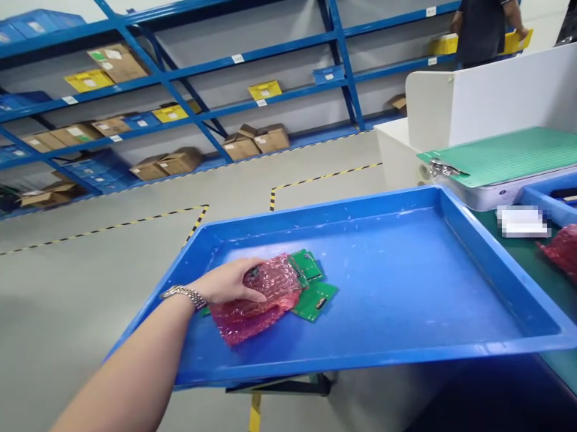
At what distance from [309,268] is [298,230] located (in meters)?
0.15

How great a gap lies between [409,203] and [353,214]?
0.13 m

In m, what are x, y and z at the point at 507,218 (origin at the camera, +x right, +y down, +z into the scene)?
(0.398, 0.007, 0.348)

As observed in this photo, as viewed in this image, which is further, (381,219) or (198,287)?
(381,219)

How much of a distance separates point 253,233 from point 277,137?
288.6 centimetres

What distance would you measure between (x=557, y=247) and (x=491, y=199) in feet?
0.51

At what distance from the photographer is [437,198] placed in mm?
431

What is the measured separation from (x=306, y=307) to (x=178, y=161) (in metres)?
3.53

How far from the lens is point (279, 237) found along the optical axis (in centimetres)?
56.8

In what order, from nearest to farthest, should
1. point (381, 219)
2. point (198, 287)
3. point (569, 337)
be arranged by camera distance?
point (569, 337) < point (198, 287) < point (381, 219)

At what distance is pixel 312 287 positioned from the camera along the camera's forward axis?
1.346ft

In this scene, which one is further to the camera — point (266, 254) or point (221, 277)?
point (266, 254)

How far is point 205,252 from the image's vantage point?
1.912 feet

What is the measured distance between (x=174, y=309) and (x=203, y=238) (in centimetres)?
28.2

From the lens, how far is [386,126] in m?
0.90

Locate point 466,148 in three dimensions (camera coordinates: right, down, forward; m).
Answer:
(0.409, -0.208, 0.465)

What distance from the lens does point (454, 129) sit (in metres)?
0.46

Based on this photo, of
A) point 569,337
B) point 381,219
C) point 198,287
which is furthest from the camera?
point 381,219

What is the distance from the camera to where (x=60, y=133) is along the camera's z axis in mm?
3456

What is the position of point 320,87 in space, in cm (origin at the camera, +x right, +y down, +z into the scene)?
(36.6, -191.2, 262.2)

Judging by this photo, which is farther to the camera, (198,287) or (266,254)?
(266,254)

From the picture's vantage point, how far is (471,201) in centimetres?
41.1

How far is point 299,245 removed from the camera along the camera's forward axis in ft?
1.69
